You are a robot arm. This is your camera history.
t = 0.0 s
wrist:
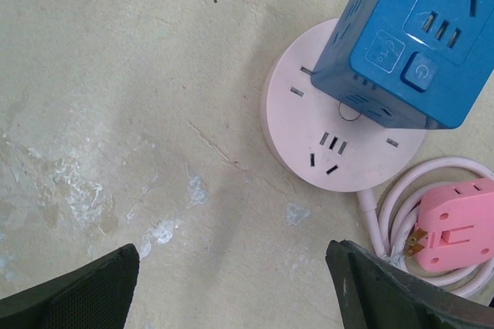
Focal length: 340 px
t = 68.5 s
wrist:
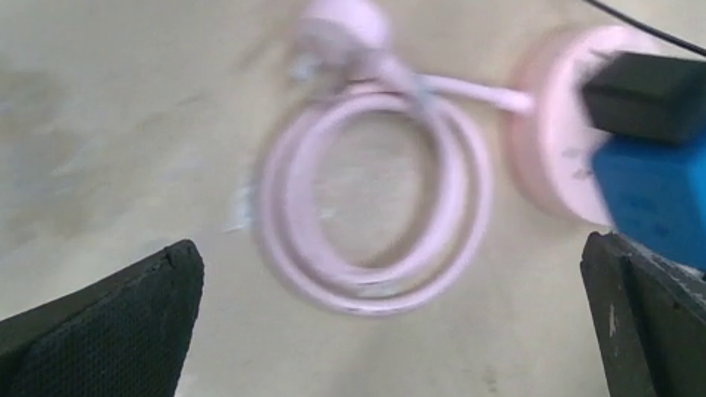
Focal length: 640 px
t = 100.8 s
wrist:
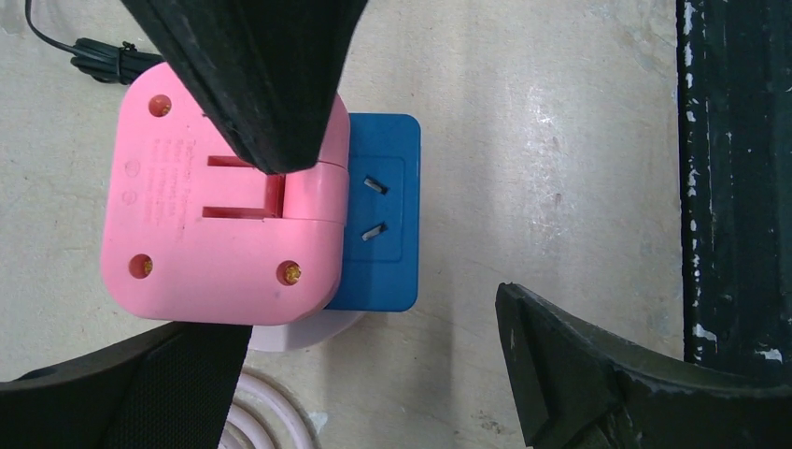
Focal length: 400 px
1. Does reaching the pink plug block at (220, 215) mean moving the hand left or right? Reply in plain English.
Left, I think.
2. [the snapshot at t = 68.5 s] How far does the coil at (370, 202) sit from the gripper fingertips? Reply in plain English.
The fingertips are 13.4 cm from the coil at (370, 202).
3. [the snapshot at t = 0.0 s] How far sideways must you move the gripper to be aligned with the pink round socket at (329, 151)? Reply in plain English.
Estimate: 5.1 cm right.
